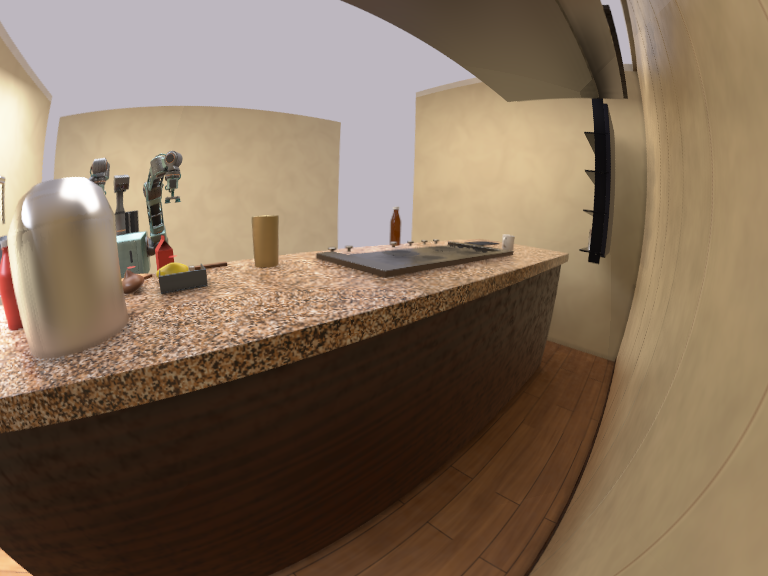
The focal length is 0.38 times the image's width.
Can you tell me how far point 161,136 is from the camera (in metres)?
2.672

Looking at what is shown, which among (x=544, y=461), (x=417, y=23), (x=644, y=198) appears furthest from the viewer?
(x=644, y=198)

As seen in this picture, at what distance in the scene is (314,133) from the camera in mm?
4233

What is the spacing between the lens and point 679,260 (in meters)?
0.439

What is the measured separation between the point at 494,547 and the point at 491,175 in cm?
294.9

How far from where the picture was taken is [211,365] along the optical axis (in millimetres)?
378

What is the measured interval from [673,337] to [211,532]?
113.7 cm

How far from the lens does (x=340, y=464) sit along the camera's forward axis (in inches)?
26.98

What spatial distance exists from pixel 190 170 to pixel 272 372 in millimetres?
3974

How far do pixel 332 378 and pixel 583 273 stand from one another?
2451mm

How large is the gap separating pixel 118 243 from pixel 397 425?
1.632m

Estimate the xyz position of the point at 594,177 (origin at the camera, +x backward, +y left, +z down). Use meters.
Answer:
(-1.526, -1.452, -0.762)

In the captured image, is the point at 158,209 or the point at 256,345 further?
the point at 158,209

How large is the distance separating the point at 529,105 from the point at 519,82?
1.607 metres

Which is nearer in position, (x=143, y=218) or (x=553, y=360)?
(x=553, y=360)

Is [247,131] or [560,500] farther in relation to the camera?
[247,131]

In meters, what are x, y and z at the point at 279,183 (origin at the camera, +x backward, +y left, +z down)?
(-4.079, 1.615, -1.615)

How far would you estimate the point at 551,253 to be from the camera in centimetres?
170.9

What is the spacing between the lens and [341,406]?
0.641 meters

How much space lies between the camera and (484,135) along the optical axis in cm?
260.2

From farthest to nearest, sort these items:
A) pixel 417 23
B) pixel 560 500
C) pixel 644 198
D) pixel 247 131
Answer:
1. pixel 247 131
2. pixel 644 198
3. pixel 560 500
4. pixel 417 23

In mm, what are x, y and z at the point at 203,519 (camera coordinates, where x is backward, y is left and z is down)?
(-419, 414, 531)

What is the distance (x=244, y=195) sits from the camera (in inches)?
147.75
